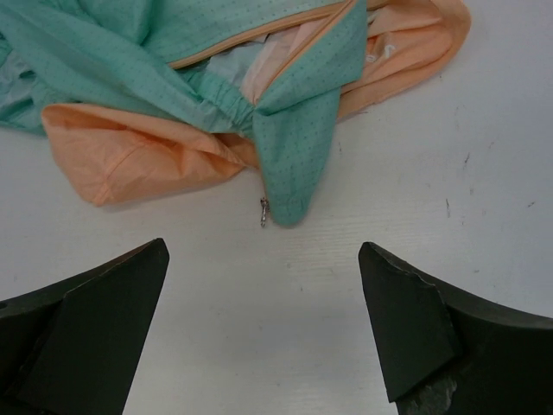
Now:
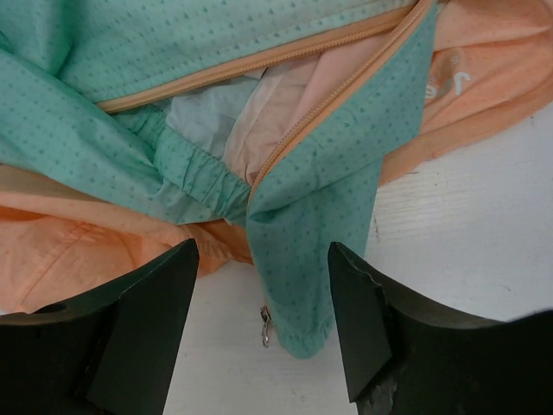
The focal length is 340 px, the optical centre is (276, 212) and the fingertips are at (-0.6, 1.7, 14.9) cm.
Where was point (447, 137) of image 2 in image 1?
[383, 87]
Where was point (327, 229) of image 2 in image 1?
[303, 131]
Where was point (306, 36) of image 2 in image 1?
[290, 15]
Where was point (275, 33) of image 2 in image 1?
[272, 13]
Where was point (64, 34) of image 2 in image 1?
[147, 22]
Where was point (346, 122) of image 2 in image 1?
[311, 58]
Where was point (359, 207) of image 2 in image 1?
[323, 117]
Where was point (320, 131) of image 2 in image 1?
[296, 63]
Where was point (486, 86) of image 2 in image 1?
[406, 54]
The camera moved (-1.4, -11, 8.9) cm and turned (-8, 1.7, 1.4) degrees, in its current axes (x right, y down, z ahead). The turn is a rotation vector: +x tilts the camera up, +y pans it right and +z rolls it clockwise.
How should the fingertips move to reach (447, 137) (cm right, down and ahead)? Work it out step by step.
In image 1: (383, 87)
Lens distortion: small
With the camera's turn undone = (383, 87) rotated by (8, -1.7, -1.4) degrees = (375, 29)
Disparity in y = 29 - 137 = -108 px
Pixels from centre = 29 - 212 = -183 px
Depth = (focal length × move down - pixels from centre × move ahead) / disparity = (340 × (-11) - (-183) × 8.9) / (-108) = (-3740 - (-1628.7)) / (-108) = -2111.3 / (-108) = 19.5 cm
Right of the camera = (x - centre x) × depth / focal length = (447 - 276) × 19.5 / 340 = 9.8 cm
Down from the camera = (y - centre y) × depth / focal length = (137 - 212) × 19.5 / 340 = -4.3 cm
From the fingertips = (right, down, depth) - fingertips = (9.8, -4.3, 19.5) - (-0.6, 1.7, 14.9) = (10.4, -6.0, 4.6) cm
Would the fingertips close on that exact spot? no
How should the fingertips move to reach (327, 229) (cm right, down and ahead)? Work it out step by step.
In image 1: (303, 131)
Lens distortion: small
With the camera's turn undone = (303, 131) rotated by (8, -1.7, -1.4) degrees = (291, 78)
Disparity in y = 78 - 229 = -151 px
Pixels from centre = 78 - 212 = -134 px
Depth = (focal length × move down - pixels from centre × move ahead) / disparity = (340 × (-11) - (-134) × 8.9) / (-151) = (-3740 - (-1192.6)) / (-151) = -2547.4 / (-151) = 16.9 cm
Right of the camera = (x - centre x) × depth / focal length = (327 - 276) × 16.9 / 340 = 2.5 cm
Down from the camera = (y - centre y) × depth / focal length = (229 - 212) × 16.9 / 340 = 0.8 cm
From the fingertips = (right, down, depth) - fingertips = (2.5, 0.8, 16.9) - (-0.6, 1.7, 14.9) = (3.1, -0.9, 2.0) cm
Would the fingertips close on that exact spot? no
